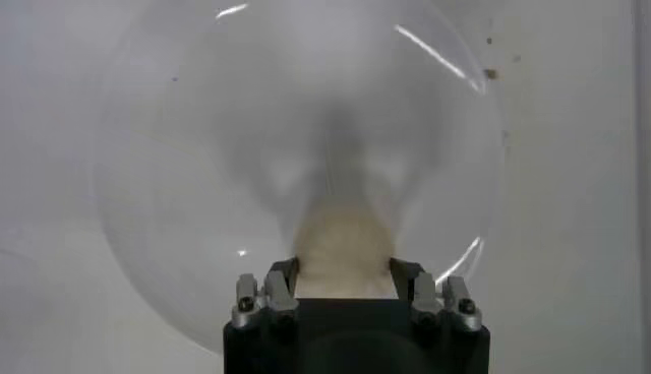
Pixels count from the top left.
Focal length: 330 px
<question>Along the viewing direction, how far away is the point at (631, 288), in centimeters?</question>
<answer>31.6 cm.</answer>
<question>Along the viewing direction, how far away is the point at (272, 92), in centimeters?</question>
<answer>26.7 cm.</answer>
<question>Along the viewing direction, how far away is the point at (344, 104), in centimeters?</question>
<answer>27.4 cm.</answer>
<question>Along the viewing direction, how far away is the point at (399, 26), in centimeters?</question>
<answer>26.3 cm.</answer>
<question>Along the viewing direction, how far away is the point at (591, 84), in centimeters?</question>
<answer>30.6 cm.</answer>
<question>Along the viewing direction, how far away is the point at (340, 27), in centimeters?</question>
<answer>26.5 cm.</answer>
